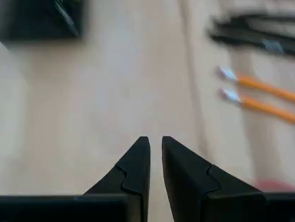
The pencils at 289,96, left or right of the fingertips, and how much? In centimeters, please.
Right by 15.3 cm.
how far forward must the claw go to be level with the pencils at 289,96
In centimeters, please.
12.7 cm.
